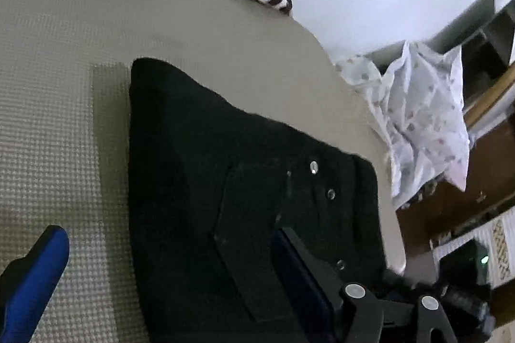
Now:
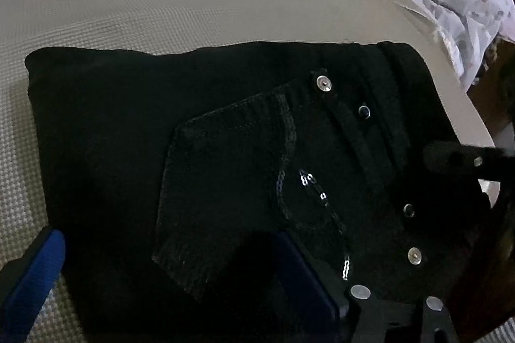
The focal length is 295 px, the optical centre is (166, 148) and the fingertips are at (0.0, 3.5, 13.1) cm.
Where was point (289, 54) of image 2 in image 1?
[301, 140]
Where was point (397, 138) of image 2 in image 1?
[345, 219]
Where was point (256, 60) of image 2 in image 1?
[283, 140]
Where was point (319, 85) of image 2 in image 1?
[311, 167]
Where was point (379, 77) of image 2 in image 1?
[346, 176]
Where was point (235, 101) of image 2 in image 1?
[266, 158]
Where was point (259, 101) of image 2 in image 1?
[278, 164]
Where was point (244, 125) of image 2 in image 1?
[267, 176]
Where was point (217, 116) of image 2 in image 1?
[256, 165]
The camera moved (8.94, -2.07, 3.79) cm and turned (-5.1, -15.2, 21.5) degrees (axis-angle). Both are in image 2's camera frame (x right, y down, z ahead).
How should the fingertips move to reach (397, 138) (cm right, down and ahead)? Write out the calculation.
Match in image 1: (345, 219)
Lens distortion: too large to triangulate
Estimated depth ~ 13.7 cm
Right of the camera ~ 13.8 cm
Down from the camera ~ -0.6 cm
From the fingertips = (right, down, depth) - fingertips = (13.8, -0.6, 13.7) - (0.0, 3.5, 13.1) = (13.8, -4.1, 0.6) cm
Between the fingers? no
